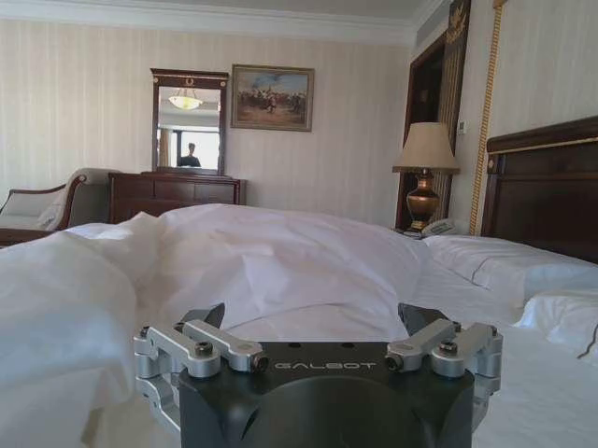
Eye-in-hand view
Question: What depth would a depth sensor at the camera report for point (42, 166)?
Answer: 3.60 meters

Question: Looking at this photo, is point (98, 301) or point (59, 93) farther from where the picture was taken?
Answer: point (59, 93)

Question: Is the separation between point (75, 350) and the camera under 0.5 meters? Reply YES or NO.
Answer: YES

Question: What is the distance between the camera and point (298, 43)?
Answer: 3.49 meters

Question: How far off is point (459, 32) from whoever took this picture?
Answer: 2.46 meters

